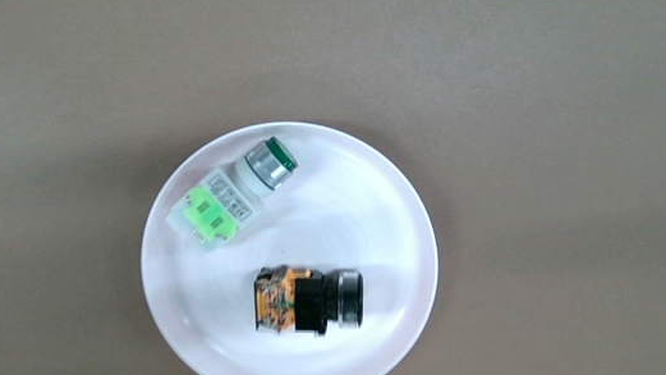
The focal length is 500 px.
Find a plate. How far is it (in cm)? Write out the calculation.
Pixel: (410, 315)
Endpoints: (141, 264), (437, 264)
Apparent size = 437 - 141 = 296 px
Physical size: about 18.6 cm
Distance = focal length * physical size / apparent size = 500 * 18.6 / 296 = 31.4 cm
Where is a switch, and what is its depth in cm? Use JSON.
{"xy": [307, 298], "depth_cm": 30.4}
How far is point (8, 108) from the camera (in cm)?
29.8
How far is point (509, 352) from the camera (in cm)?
34.3
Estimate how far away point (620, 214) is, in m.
0.32
